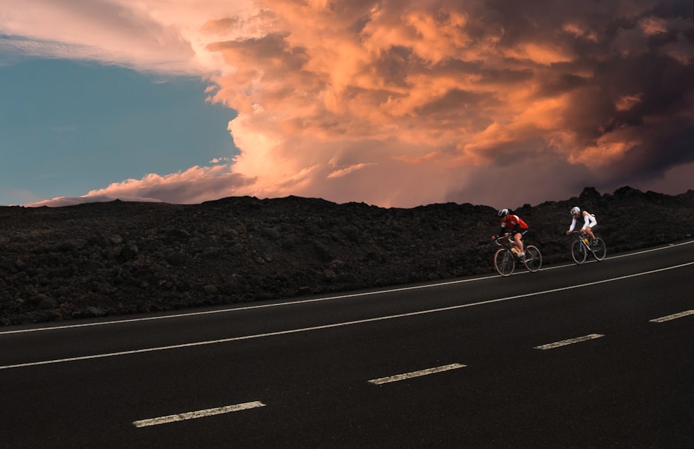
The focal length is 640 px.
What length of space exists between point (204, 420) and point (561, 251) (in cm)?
2200

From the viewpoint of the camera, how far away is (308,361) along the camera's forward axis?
8.62 meters

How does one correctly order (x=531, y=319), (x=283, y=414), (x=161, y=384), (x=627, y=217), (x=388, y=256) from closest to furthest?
(x=283, y=414) → (x=161, y=384) → (x=531, y=319) → (x=388, y=256) → (x=627, y=217)

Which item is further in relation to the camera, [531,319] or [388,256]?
[388,256]

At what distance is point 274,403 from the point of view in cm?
665

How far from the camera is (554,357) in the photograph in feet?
26.7

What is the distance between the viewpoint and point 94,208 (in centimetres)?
3356

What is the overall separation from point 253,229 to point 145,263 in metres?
5.66

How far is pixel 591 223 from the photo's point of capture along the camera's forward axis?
21.3m

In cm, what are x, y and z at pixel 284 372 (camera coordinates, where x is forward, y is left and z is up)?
(801, 78, -187)

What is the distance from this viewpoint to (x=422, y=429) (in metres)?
5.64

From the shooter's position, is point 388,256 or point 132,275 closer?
point 132,275

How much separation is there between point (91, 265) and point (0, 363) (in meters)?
11.2

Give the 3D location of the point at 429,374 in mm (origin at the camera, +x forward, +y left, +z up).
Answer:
(7512, -980, -1775)

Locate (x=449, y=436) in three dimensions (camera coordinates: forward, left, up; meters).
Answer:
(5.48, -0.88, -1.82)

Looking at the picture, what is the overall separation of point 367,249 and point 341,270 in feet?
15.8

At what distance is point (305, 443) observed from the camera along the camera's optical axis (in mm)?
5438

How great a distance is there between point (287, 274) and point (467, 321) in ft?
33.0

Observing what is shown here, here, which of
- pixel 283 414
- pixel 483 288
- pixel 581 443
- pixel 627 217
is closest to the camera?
pixel 581 443

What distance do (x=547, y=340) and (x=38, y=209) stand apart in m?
31.4

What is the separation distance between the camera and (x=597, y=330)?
9.79 metres

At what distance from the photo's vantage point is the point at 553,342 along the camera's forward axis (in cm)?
908
